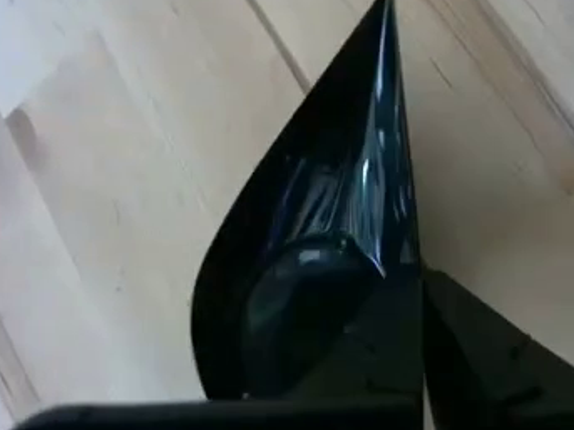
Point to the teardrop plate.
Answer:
(325, 226)

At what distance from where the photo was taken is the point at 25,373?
0.579 feet

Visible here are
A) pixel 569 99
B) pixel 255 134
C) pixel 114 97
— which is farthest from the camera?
pixel 114 97

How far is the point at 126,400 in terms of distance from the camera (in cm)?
15.8

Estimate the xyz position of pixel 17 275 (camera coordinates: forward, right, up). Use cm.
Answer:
(17.8, -7.9, -1.8)

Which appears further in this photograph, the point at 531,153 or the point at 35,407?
the point at 35,407

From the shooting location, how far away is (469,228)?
0.112 meters

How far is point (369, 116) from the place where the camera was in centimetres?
10.9

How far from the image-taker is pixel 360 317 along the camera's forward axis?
3.23 inches

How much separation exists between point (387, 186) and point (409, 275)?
0.019 metres

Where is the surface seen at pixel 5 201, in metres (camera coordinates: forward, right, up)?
(0.180, -0.084, 0.004)

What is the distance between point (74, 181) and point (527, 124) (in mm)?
126

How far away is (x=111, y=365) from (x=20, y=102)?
0.274ft

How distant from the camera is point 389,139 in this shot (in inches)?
4.23

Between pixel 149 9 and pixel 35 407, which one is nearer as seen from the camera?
pixel 149 9

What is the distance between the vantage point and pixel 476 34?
0.363 ft

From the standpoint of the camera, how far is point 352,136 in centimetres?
11.1

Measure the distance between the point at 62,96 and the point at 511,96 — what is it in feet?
0.418
